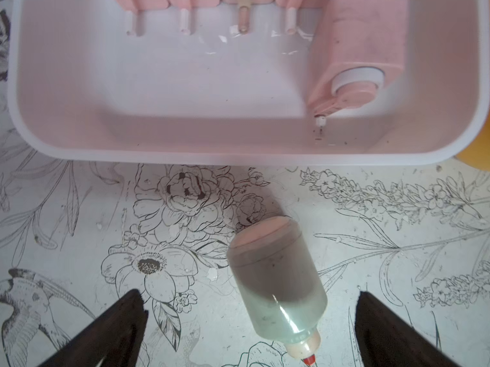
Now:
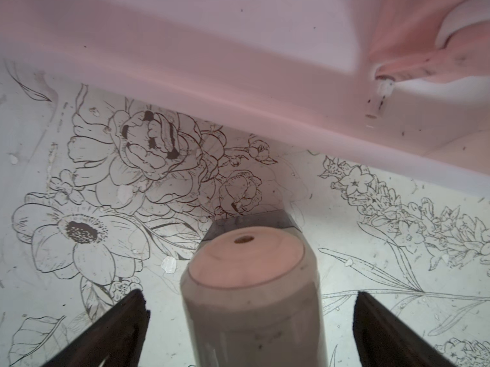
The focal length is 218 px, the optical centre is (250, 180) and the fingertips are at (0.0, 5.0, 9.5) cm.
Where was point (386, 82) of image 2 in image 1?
[320, 118]
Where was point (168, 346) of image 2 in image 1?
[223, 340]
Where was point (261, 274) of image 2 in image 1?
[266, 231]
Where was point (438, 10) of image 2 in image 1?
[327, 80]
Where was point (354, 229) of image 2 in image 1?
[334, 215]
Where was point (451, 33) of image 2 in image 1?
[336, 89]
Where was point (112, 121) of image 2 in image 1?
[159, 184]
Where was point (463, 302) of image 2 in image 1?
[431, 248]
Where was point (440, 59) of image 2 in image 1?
[338, 102]
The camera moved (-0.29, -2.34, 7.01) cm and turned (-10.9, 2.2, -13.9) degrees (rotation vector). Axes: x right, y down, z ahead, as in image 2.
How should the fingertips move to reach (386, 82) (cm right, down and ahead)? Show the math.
In image 1: (320, 118)
Lens distortion: small
With the camera's turn undone = (320, 118) rotated by (10.9, -2.2, 13.9) degrees = (334, 91)
Shift in x = 334 - 386 = -52 px
Pixels from centre = 334 - 250 = 84 px
Depth = (focal length * move right - pixels from centre * move ahead) / shift = (218 * (-0.29) - 84 * 7.01) / (-52) = (-63.22 - 588.84) / (-52) = -652.06 / (-52) = 12.5 cm
Right of the camera: about 7.9 cm
Down from the camera: about -5.3 cm
From the fingertips = (right, down, depth) - fingertips = (7.9, -5.3, 12.5) - (0.0, 5.0, 9.5) = (7.9, -10.3, 3.0) cm
If I closed now, would that point be between the fingertips? no
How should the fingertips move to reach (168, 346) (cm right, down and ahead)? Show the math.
In image 1: (223, 340)
Lens distortion: small
With the camera's turn undone = (223, 340) rotated by (10.9, -2.2, 13.9) degrees = (188, 274)
Shift in y = 274 - 346 = -72 px
Pixels from centre = 274 - 180 = 94 px
Depth = (focal length * move down - pixels from centre * move ahead) / shift = (218 * (-2.34) - 94 * 7.01) / (-72) = (-510.12 - 658.94) / (-72) = -1169.06 / (-72) = 16.2 cm
Right of the camera: about -6.1 cm
Down from the camera: about 11.7 cm
From the fingertips = (right, down, depth) - fingertips = (-6.1, 11.7, 16.2) - (0.0, 5.0, 9.5) = (-6.1, 6.7, 6.7) cm
If I closed now, would that point be between the fingertips? no
